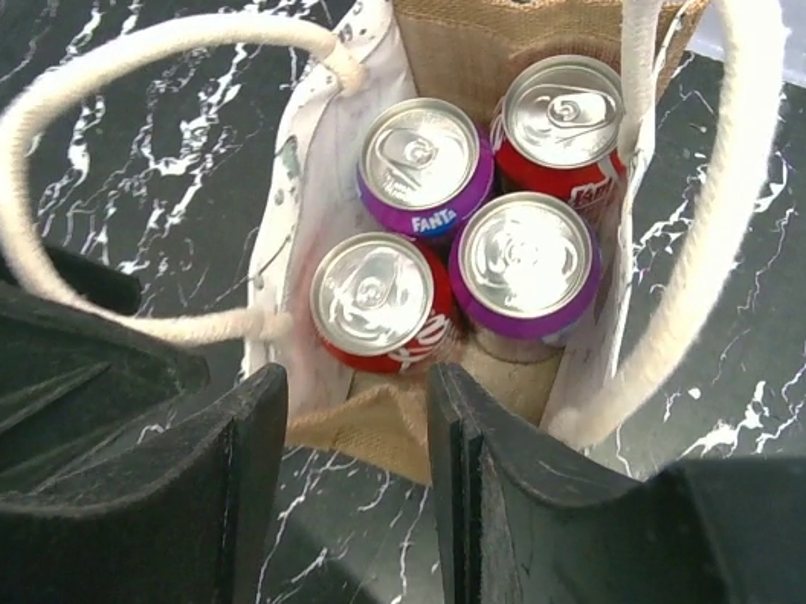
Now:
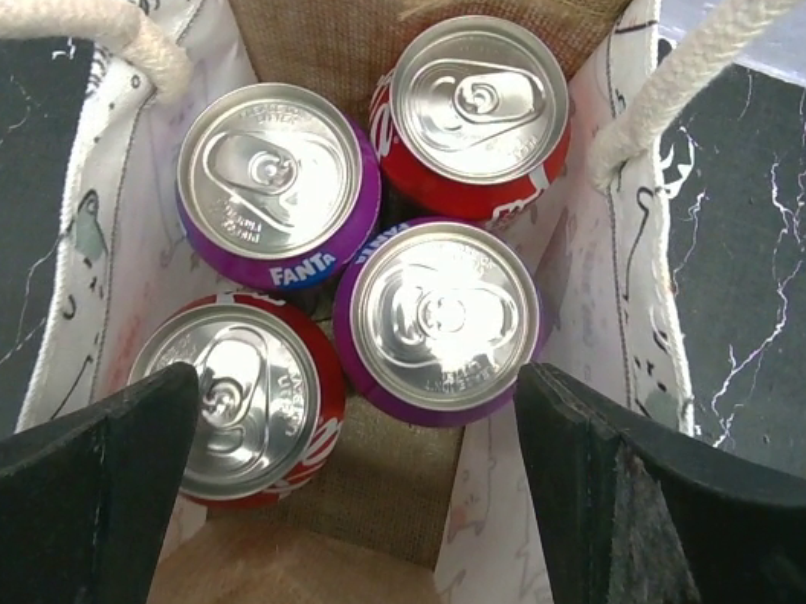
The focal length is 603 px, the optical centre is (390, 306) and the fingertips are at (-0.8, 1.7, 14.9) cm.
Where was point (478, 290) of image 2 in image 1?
[550, 240]
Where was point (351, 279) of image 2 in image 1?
[463, 228]
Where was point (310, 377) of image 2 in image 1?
[428, 283]
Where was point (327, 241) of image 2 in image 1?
[451, 200]
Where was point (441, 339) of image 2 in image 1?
[519, 269]
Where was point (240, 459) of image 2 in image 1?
[375, 332]
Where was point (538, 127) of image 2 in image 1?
[607, 131]
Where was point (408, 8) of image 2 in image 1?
[514, 51]
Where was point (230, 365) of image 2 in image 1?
[377, 272]
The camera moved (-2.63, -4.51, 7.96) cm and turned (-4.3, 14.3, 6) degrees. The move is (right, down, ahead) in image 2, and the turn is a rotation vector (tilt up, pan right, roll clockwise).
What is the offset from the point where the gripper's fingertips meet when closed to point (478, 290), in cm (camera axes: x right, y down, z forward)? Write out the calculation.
Same point in image 1: (550, 240)
Lens distortion: small
Without the rotation = (550, 240) rotated by (4.3, -14.3, -6) degrees = (387, 188)
Parallax in y = 188 − 290 = -102 px
Pixels from centre = 188 − 306 = -118 px
Depth = (focal length × move down − pixels from centre × move ahead) / parallax = (603 × (-4.51) − (-118) × 7.96) / (-102) = (-2719.53 − (-939.28)) / (-102) = -1780.25 / (-102) = 17.5 cm
Right of the camera = (x − centre x) × depth / focal length = (478 − 390) × 17.5 / 603 = 2.6 cm
Down from the camera = (y − centre y) × depth / focal length = (290 − 306) × 17.5 / 603 = -0.5 cm
Offset = (right, down, depth) − fingertips = (2.6, -0.5, 17.5) − (-0.8, 1.7, 14.9) = (3.4, -2.2, 2.6) cm
Between the fingers? no
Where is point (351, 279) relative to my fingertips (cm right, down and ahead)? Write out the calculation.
Same point in image 1: (463, 228)
Lens distortion: small
Without the rotation = (463, 228) rotated by (4.3, -14.3, -6) degrees = (301, 182)
Parallax in y = 182 − 279 = -97 px
Pixels from centre = 182 − 306 = -124 px
Depth = (focal length × move down − pixels from centre × move ahead) / parallax = (603 × (-4.51) − (-124) × 7.96) / (-97) = (-2719.53 − (-987.04)) / (-97) = -1732.49 / (-97) = 17.9 cm
Right of the camera = (x − centre x) × depth / focal length = (351 − 390) × 17.9 / 603 = -1.2 cm
Down from the camera = (y − centre y) × depth / focal length = (279 − 306) × 17.9 / 603 = -0.8 cm
Offset = (right, down, depth) − fingertips = (-1.2, -0.8, 17.9) − (-0.8, 1.7, 14.9) = (-0.4, -2.5, 3.0) cm
Between the fingers? no
